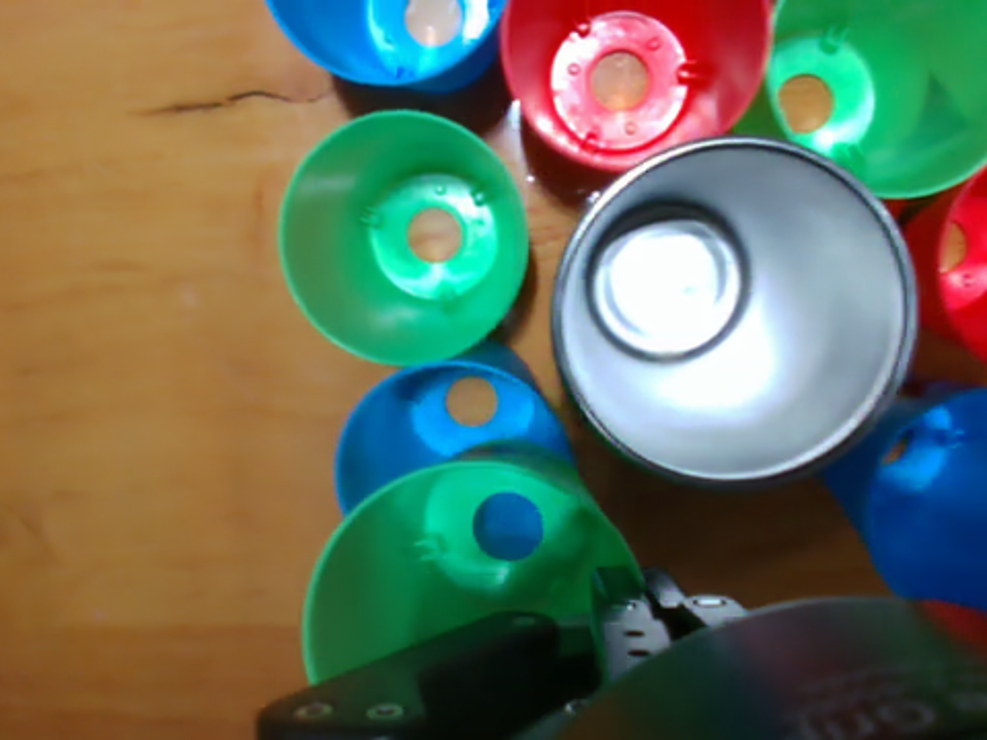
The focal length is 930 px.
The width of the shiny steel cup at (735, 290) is 3.7 inches.
